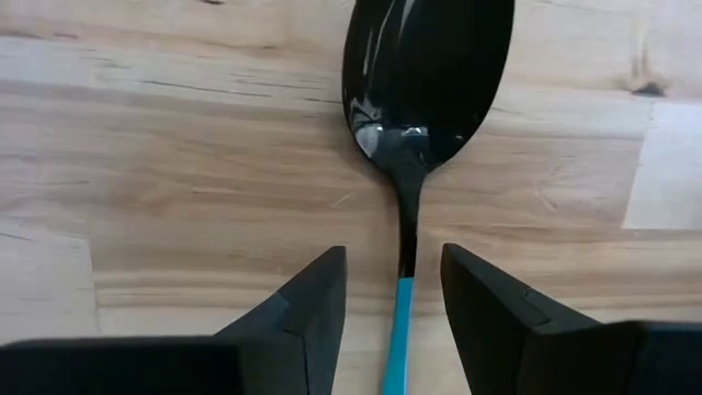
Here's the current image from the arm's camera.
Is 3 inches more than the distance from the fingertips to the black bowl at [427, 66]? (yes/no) yes
